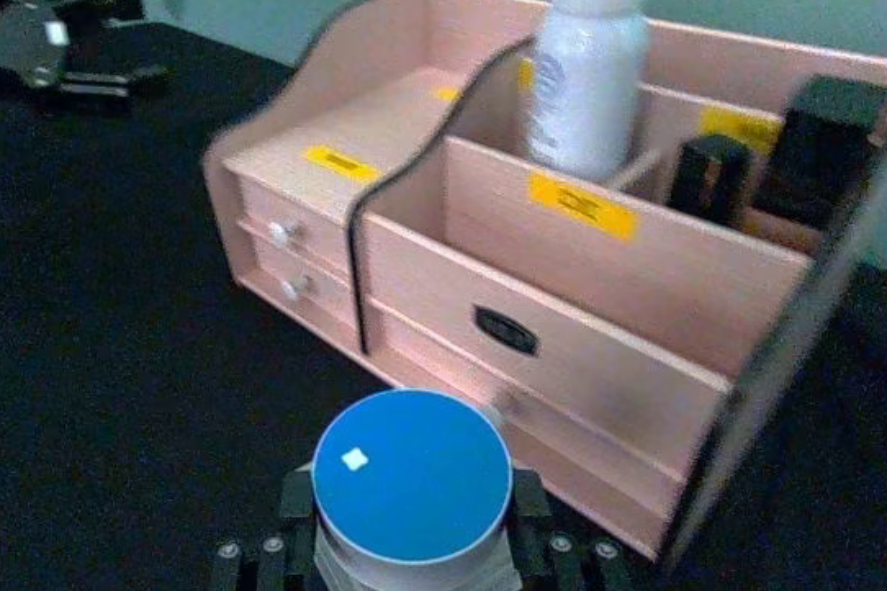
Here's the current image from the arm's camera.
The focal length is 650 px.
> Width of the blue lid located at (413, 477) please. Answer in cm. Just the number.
4.1
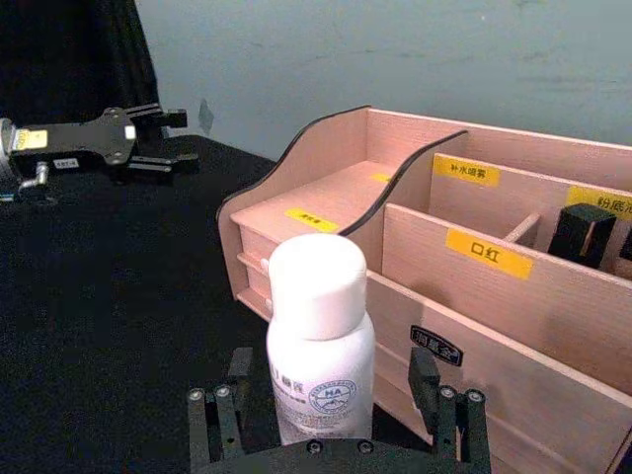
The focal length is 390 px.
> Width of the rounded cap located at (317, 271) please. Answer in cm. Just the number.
3.4
